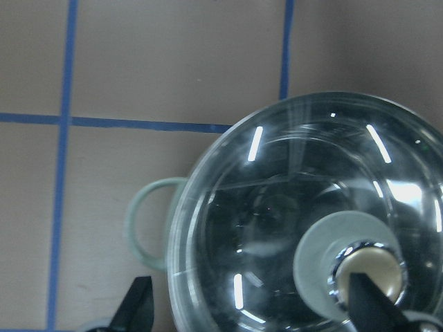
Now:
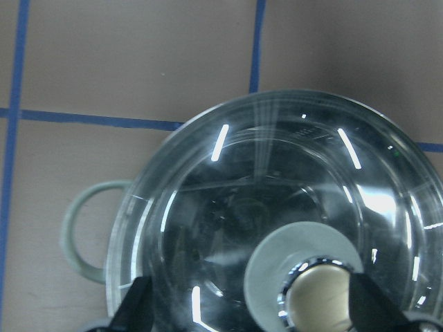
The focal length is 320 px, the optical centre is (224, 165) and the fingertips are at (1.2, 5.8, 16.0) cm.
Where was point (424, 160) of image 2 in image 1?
out of view
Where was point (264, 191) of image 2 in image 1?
[298, 187]
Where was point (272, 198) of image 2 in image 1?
[305, 193]
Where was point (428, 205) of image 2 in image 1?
out of view
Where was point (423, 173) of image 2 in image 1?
out of view
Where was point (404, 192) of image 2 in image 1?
[435, 184]
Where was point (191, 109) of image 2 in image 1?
[225, 112]
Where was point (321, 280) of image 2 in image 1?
[365, 261]
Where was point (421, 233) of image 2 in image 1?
out of view
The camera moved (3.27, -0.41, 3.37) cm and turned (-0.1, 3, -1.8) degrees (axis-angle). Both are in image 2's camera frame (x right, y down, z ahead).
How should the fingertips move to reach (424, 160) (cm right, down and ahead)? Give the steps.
In image 1: out of view, so can't triangulate
Depth by eye ≈ 24.9 cm
Right of the camera = (x - centre x) × depth / focal length = (424 - 224) × 24.9 / 320 = 15.6 cm
Down from the camera = (y - centre y) × depth / focal length = (160 - 165) × 24.9 / 320 = -0.4 cm
From the fingertips = (right, down, depth) - fingertips = (15.6, -0.4, 24.9) - (1.2, 5.8, 16.0) = (14.4, -6.2, 8.9) cm
Would closing now pinch that exact spot? no
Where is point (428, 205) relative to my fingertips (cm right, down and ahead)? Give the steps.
In image 1: out of view, so can't triangulate
Depth by eye ≈ 25.1 cm
Right of the camera = (x - centre x) × depth / focal length = (428 - 224) × 25.1 / 320 = 16.0 cm
Down from the camera = (y - centre y) × depth / focal length = (205 - 165) × 25.1 / 320 = 3.1 cm
From the fingertips = (right, down, depth) - fingertips = (16.0, 3.1, 25.1) - (1.2, 5.8, 16.0) = (14.8, -2.7, 9.1) cm
Would closing now pinch that exact spot? no
